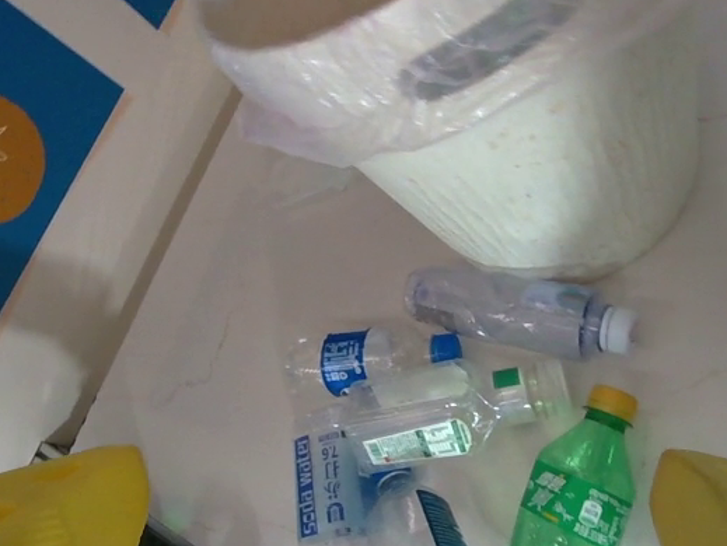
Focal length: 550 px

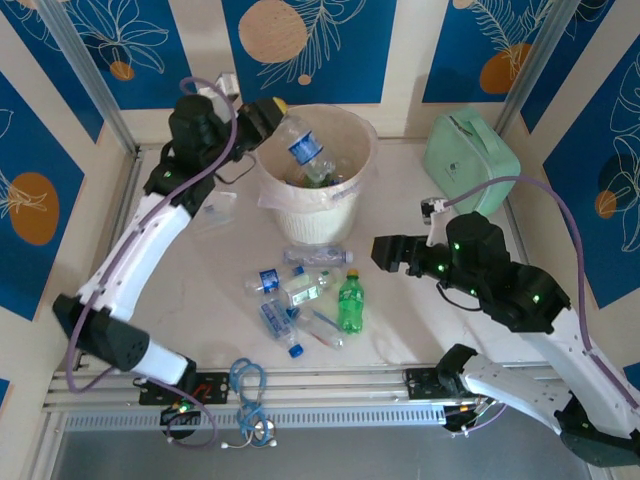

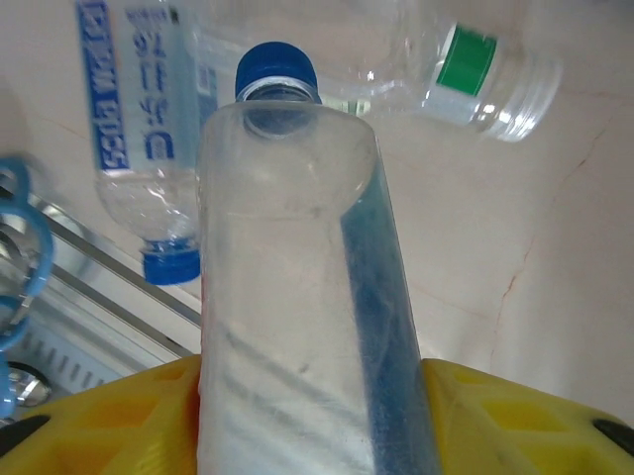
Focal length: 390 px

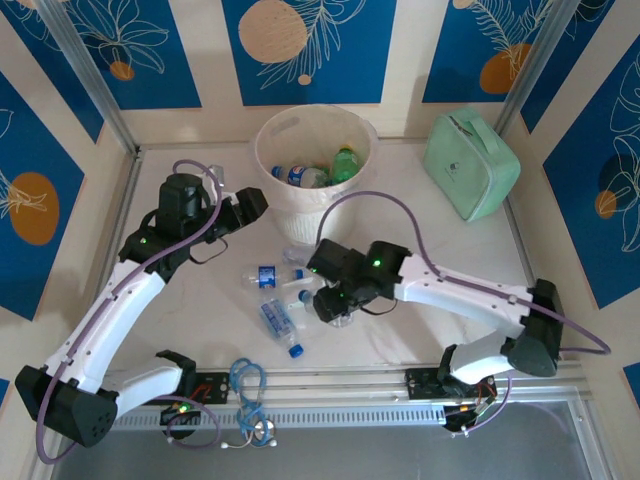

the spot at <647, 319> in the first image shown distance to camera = 39 cm
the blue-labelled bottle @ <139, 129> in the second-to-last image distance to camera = 18 cm
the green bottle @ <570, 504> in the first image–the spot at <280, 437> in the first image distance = 30 cm
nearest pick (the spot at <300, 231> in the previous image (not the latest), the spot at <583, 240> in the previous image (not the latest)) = the spot at <300, 231> in the previous image (not the latest)
